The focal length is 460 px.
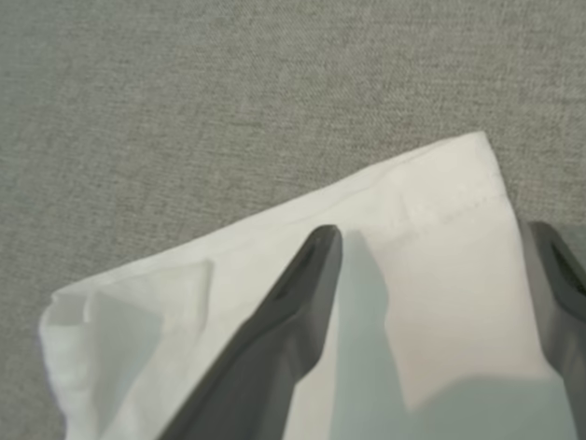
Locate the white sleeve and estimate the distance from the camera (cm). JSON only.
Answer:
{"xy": [377, 212], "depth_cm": 13.1}

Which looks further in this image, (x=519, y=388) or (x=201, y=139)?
(x=201, y=139)

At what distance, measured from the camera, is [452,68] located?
0.13m

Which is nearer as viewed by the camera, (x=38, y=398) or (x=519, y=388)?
(x=519, y=388)

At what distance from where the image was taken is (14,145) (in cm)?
21.0

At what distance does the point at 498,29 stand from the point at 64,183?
0.16 metres

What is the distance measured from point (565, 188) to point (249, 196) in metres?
0.09

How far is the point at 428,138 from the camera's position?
0.418ft

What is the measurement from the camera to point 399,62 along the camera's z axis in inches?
5.43

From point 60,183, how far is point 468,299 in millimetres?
154

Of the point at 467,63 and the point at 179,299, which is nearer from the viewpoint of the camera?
the point at 467,63

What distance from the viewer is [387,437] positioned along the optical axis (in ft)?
0.38

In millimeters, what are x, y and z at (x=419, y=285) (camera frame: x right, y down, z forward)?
(34, 18, 121)

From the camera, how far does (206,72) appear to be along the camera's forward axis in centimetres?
17.3

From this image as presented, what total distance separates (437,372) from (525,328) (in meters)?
0.03

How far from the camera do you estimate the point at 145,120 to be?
0.590ft

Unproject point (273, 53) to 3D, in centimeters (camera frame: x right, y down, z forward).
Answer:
(-0.6, -5.7, 16.2)

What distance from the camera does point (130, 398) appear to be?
14.6 centimetres
